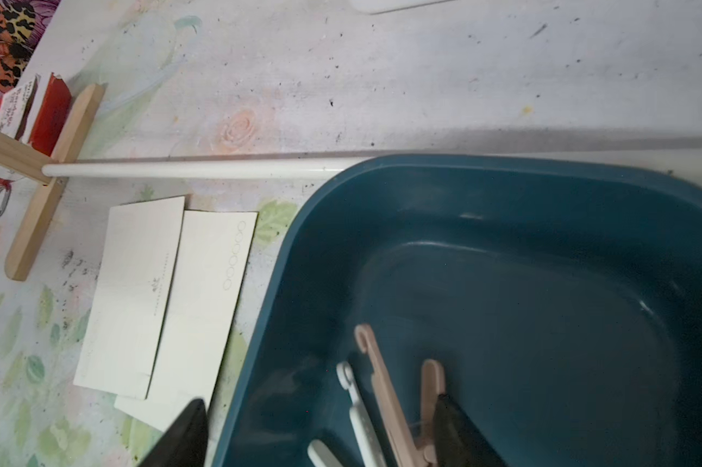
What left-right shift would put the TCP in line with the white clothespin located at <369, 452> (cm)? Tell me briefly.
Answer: Should be 2.3 centimetres right.
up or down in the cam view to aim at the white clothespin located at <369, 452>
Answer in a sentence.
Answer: Nudge it down.
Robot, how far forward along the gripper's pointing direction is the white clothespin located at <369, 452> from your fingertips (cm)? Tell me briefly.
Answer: About 4.0 centimetres.
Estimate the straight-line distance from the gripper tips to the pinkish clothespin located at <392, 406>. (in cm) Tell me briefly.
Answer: roughly 8.1 centimetres
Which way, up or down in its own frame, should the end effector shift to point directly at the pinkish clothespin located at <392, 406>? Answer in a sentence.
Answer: The gripper should go down.
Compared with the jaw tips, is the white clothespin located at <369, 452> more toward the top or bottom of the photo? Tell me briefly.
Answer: The white clothespin located at <369, 452> is nearer the bottom of the photo than the jaw tips.
